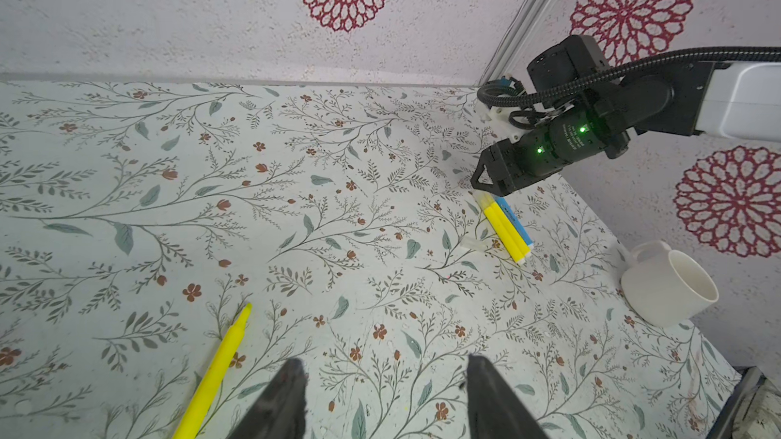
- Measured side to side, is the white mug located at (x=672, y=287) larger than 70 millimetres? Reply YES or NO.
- YES
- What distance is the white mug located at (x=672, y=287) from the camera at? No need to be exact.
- 489 millimetres
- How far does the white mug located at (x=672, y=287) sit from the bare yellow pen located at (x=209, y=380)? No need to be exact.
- 613 millimetres
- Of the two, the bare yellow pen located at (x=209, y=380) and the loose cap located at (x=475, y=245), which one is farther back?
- The loose cap
